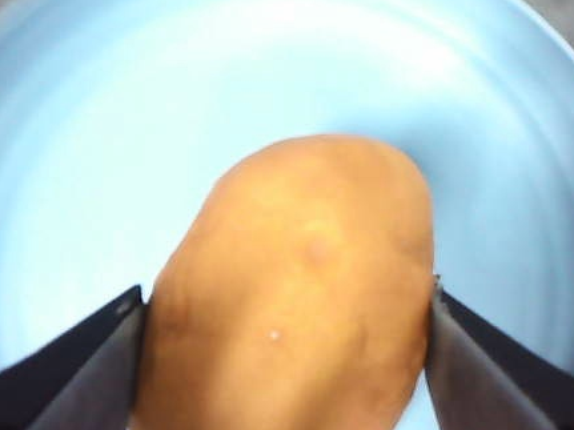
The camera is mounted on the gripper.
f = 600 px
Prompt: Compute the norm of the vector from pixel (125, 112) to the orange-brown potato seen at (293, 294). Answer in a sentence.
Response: Pixel (125, 112) and the orange-brown potato seen at (293, 294) are 10.1 cm apart.

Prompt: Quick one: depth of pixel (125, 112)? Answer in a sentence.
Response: Looking through the camera, pixel (125, 112) is about 17.7 cm away.

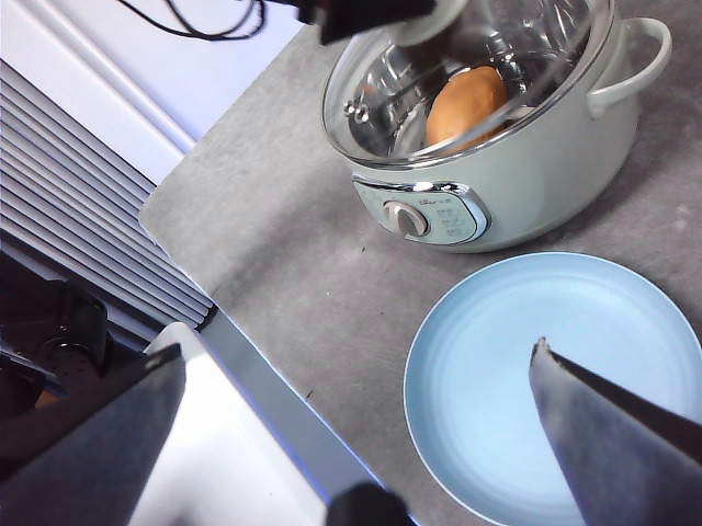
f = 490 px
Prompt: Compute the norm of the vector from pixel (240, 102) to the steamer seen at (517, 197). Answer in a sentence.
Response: Pixel (240, 102) and the steamer seen at (517, 197) are 63.1 cm apart.

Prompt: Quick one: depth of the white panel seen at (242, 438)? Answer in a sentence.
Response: Looking through the camera, the white panel seen at (242, 438) is about 47.6 cm away.

